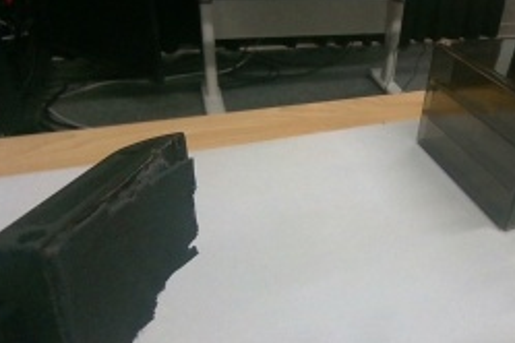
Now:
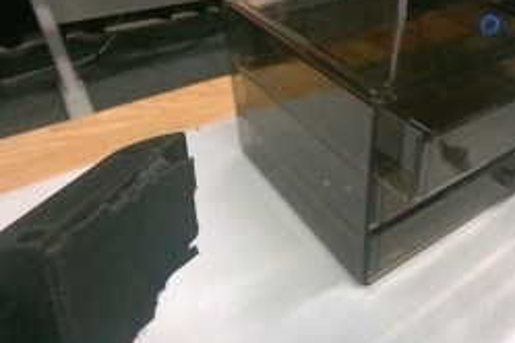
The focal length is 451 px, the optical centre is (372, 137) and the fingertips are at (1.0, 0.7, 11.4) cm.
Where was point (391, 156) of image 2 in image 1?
out of view
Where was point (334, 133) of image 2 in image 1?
[506, 129]
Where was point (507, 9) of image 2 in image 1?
out of view
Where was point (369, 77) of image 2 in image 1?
out of view
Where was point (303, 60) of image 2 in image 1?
[495, 85]
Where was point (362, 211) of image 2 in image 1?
out of view
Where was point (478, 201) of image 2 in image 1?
out of view
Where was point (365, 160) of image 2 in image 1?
out of view
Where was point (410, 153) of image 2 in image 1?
out of view
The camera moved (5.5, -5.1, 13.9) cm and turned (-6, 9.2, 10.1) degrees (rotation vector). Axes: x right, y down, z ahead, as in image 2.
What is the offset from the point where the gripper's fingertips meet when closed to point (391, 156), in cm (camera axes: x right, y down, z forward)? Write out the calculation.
In image 1: out of view, so can't triangulate
Depth by eye ≈ 17.5 cm
Right of the camera = (x − centre x) × depth / focal length = (391 − 372) × 17.5 / 451 = 0.7 cm
Down from the camera = (y − centre y) × depth / focal length = (156 − 137) × 17.5 / 451 = 0.7 cm
Offset = (right, down, depth) − fingertips = (0.7, 0.7, 17.5) − (1.0, 0.7, 11.4) = (-0.3, 0.0, 6.1) cm
Would closing now pinch that exact spot? no
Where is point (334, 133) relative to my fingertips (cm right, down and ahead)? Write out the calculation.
In image 1: (506, 129)
Lens distortion: small
Without the rotation = (506, 129) rotated by (6, -9.2, -10.1) degrees = (424, 66)
Parallax in x = 424 − 334 = 90 px
Pixels from centre = 424 − 372 = 52 px
Depth = (focal length × move right − pixels from centre × move ahead) / parallax = (451 × 5.5 − 52 × 13.9) / 90 = (2480.5 − 722.8) / 90 = 1757.7 / 90 = 19.5 cm
Right of the camera = (x − centre x) × depth / focal length = (334 − 372) × 19.5 / 451 = -1.6 cm
Down from the camera = (y − centre y) × depth / focal length = (133 − 137) × 19.5 / 451 = -0.2 cm
Offset = (right, down, depth) − fingertips = (-1.6, -0.2, 19.5) − (1.0, 0.7, 11.4) = (-2.6, -0.9, 8.1) cm
Would closing now pinch that exact spot? no
